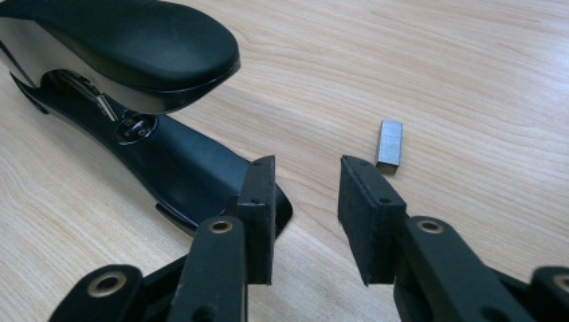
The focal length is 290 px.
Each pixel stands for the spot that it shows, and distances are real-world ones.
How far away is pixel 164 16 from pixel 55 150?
0.537 ft

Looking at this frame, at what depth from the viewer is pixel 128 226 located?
0.158 meters

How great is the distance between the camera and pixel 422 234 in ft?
0.217

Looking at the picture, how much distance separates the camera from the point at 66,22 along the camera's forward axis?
0.093 m

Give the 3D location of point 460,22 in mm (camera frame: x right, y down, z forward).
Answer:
(168, -132, 275)

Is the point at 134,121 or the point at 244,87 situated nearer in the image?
the point at 134,121

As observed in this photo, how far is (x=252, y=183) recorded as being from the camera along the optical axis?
84 millimetres

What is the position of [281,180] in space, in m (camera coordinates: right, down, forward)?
(-0.002, 0.012, 0.173)

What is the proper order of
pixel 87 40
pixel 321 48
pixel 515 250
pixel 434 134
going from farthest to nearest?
pixel 321 48, pixel 434 134, pixel 515 250, pixel 87 40

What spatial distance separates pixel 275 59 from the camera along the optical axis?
24.6 cm

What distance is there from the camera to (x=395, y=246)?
0.239ft

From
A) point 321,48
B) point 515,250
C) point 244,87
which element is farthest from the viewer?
point 321,48

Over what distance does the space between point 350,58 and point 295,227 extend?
0.159 metres

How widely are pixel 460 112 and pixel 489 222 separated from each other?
0.084 m

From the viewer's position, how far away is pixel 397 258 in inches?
2.85

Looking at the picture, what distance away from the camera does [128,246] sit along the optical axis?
151mm

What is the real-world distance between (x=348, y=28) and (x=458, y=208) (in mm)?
192

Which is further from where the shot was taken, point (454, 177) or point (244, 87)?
point (244, 87)

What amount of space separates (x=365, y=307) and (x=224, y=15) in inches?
11.28

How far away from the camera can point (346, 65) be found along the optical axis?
0.784ft

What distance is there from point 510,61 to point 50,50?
1.005 feet

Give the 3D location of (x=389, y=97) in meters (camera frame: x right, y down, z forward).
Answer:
(0.078, -0.047, 0.214)

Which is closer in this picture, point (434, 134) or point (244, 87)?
point (434, 134)
